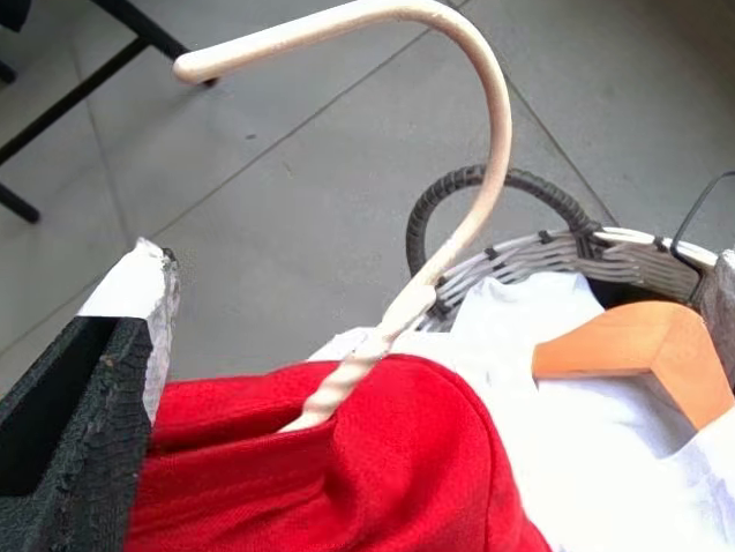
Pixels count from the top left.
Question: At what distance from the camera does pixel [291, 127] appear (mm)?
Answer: 1128 mm

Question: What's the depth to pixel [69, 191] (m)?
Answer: 1.328 m

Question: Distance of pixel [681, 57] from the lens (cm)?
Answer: 87.1 cm

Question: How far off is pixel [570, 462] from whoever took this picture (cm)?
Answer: 43.5 cm

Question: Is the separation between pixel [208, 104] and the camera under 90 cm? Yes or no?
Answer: No

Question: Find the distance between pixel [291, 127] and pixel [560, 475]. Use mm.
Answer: 809 mm

